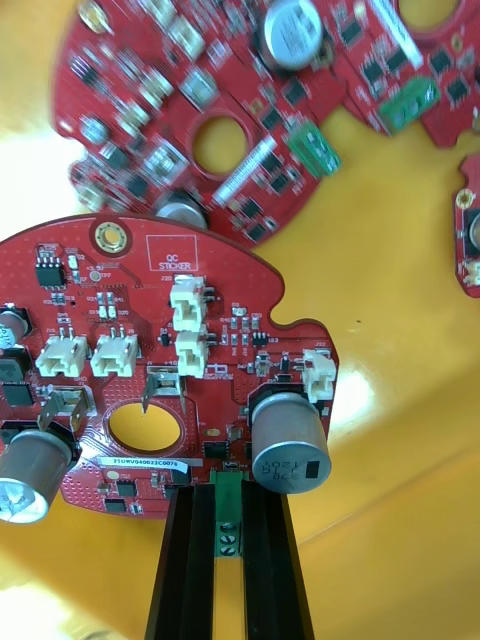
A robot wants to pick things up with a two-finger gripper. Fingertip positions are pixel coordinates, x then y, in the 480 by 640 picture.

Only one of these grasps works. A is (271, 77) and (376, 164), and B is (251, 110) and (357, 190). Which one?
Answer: B

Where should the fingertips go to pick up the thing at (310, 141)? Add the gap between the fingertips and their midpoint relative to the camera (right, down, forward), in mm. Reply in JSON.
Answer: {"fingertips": [[273, 181], [349, 115]], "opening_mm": 32, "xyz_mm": [27, -54, 132]}

